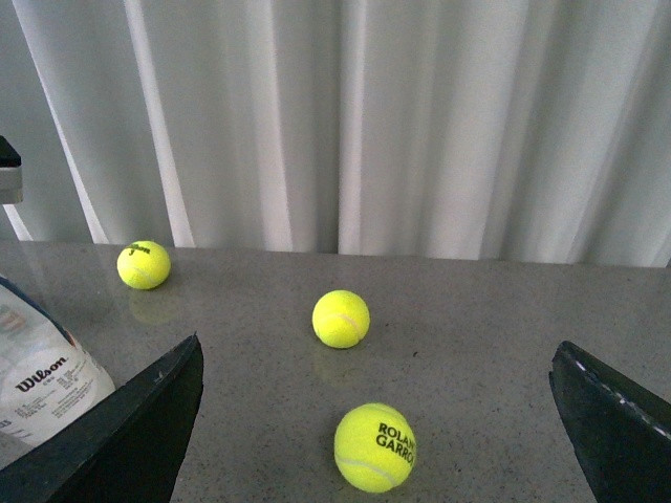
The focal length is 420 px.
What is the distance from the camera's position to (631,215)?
660 millimetres

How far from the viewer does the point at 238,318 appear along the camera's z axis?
54.7 centimetres

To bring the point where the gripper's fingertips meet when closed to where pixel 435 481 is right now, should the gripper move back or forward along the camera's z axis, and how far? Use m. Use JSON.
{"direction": "forward", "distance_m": 0.256}

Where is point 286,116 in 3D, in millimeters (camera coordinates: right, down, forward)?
(-68, -193, 576)

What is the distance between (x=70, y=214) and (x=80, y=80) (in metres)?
0.241

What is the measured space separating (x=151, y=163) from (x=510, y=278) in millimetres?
589

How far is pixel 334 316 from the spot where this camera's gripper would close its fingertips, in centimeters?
36.9

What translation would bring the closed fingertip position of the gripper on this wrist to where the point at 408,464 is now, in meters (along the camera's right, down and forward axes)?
(0.049, 0.142, 0.227)

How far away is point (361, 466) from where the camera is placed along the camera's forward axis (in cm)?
32.1

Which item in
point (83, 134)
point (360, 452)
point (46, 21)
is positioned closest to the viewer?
point (360, 452)

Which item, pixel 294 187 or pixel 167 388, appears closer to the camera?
pixel 167 388

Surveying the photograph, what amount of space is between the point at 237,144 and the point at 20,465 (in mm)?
625

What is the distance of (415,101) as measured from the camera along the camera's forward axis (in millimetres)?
577

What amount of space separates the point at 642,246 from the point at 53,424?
2.624ft

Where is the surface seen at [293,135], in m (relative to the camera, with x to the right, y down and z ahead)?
(-0.062, -0.172, 0.595)

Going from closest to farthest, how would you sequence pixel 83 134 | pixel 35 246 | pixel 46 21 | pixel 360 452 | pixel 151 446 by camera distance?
pixel 151 446, pixel 360 452, pixel 46 21, pixel 83 134, pixel 35 246

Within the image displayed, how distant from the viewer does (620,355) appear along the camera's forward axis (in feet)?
1.615

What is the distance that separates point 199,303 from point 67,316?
0.558 feet

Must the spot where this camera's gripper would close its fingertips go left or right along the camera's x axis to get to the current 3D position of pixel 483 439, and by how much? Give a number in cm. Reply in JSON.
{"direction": "right", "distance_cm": 13.2}

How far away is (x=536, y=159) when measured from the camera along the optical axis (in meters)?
0.630

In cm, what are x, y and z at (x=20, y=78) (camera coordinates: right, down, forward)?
(-45.2, -25.5, 59.2)

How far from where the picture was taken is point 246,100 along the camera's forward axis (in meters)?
0.598

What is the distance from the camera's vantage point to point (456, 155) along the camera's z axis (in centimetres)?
60.6

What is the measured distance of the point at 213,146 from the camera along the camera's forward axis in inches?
25.06

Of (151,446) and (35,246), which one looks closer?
(151,446)

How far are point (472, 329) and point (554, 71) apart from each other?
0.366 metres
